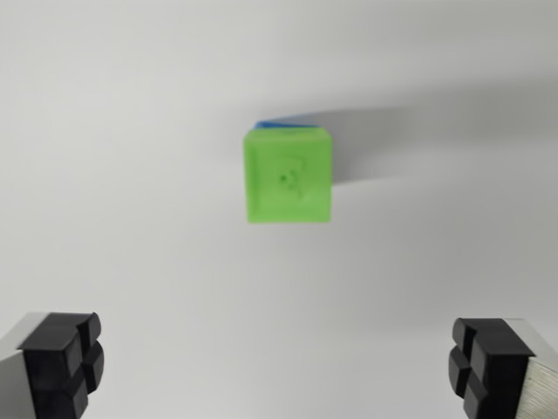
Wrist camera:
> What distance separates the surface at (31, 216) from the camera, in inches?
It's about 15.5 inches away.
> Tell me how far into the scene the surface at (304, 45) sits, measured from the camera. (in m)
About 0.348 metres.
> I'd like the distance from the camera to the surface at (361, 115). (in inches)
Roughly 14.3 inches.
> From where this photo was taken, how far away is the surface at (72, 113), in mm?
Estimated at 367 millimetres.
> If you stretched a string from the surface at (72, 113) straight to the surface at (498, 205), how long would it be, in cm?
Close to 36.8 centimetres.
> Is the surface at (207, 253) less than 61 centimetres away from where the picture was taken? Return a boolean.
True
